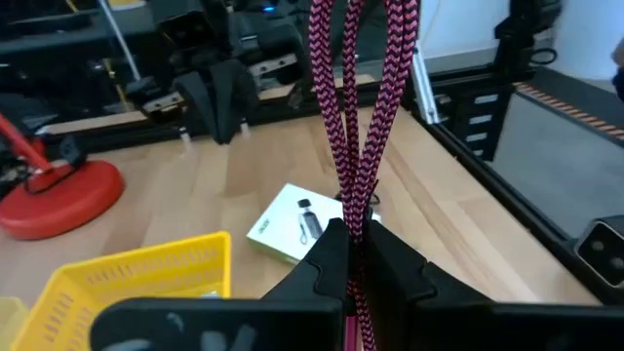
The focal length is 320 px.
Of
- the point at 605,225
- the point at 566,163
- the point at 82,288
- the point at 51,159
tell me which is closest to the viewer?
the point at 605,225

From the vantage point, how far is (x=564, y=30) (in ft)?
8.16

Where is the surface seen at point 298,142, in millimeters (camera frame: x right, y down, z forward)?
(-27, -60, 529)

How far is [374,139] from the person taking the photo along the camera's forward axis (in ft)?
0.29

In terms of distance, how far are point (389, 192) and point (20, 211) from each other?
474 millimetres

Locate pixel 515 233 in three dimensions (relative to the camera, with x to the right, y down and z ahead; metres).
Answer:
(0.211, 0.057, 0.330)

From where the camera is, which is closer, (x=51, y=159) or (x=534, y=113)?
(x=51, y=159)

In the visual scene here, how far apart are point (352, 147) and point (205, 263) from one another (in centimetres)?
24.7

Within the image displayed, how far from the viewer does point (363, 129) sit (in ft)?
1.79

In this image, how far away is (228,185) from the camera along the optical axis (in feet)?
1.48

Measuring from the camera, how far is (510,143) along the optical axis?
1908 millimetres

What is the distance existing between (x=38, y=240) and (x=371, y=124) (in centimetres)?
48.4

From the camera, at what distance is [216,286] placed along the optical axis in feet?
1.00

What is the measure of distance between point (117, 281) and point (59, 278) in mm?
43

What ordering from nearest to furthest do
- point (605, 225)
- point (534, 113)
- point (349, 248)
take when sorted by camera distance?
point (349, 248) < point (605, 225) < point (534, 113)

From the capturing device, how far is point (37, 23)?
81.6 cm

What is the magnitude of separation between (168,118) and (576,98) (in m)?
2.90

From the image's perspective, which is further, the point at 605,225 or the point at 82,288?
the point at 82,288

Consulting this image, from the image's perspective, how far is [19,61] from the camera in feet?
2.58

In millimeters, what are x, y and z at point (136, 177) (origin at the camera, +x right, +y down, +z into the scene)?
(-278, -2, 488)

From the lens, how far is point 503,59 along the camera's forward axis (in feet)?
2.06

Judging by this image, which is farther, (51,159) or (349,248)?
(51,159)

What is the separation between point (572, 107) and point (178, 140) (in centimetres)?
266.1
